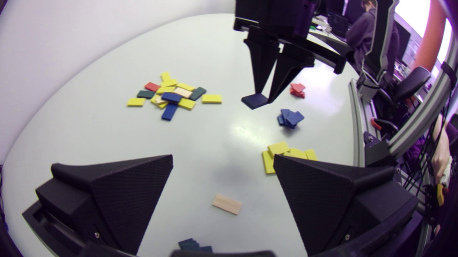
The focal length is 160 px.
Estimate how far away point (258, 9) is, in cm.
11.4
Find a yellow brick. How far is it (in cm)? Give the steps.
Pixel: (209, 98)
Opposite edges: (201, 99), (221, 99)
Size in pixels = 221 - 201 = 20 px
Actual size ~ 4.2 cm
Depth = focal length * actual size / size in pixels = 160 * 4.2 / 20 = 33.6 cm
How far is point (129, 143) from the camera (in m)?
0.266
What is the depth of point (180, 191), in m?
0.222
